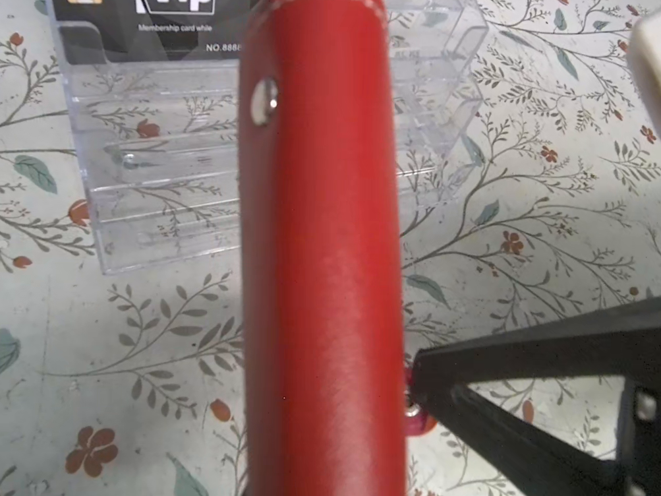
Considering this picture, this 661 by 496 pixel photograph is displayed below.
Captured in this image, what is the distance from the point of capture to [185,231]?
8.20 inches

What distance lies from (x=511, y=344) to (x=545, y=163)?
0.250 metres

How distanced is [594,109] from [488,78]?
104 mm

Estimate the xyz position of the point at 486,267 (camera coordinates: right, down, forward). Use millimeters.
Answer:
(91, 10, 265)

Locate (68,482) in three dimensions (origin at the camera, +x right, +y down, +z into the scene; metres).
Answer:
(-0.094, 0.078, 0.157)

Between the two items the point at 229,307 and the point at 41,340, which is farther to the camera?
the point at 229,307

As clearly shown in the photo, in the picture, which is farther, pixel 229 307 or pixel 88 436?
pixel 229 307

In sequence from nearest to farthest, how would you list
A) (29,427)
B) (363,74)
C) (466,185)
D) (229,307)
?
(363,74), (29,427), (229,307), (466,185)

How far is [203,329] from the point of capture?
0.636ft

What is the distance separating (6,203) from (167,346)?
9.0 cm

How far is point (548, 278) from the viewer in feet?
0.917

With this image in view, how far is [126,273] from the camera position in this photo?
0.630ft

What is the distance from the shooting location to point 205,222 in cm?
21.3

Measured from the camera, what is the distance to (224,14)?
180 mm

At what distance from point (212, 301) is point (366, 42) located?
157 millimetres

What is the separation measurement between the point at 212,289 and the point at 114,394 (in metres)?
0.056

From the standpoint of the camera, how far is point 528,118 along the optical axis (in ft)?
1.106

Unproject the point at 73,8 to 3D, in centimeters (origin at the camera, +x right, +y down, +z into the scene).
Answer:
(-9.3, -8.1, 15.5)

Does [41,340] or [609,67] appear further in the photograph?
[609,67]

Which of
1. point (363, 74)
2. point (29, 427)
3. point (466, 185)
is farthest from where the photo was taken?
point (466, 185)

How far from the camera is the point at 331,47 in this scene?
2.36 inches

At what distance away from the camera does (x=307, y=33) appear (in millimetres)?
60

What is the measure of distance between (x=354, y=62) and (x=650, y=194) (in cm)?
38.0
